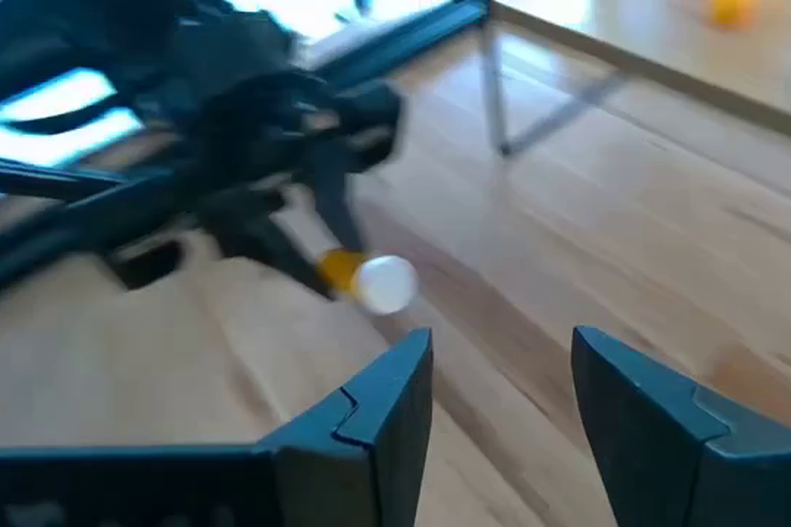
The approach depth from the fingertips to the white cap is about 11 centimetres.
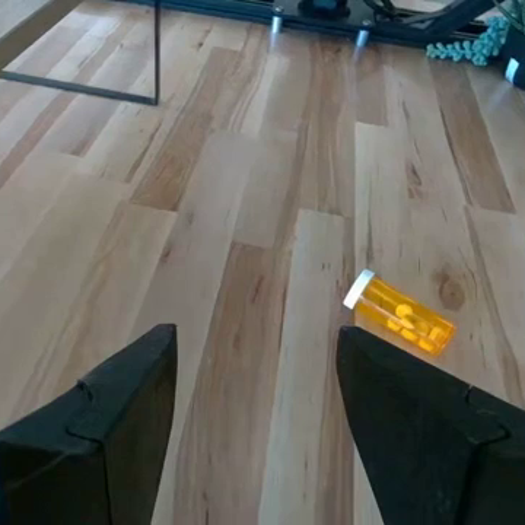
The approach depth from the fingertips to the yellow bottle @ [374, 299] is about 18 centimetres.
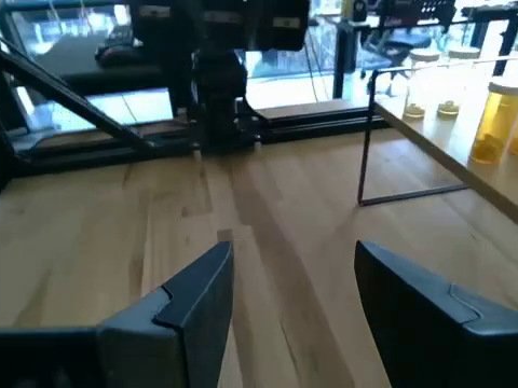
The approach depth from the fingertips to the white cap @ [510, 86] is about 16 centimetres.
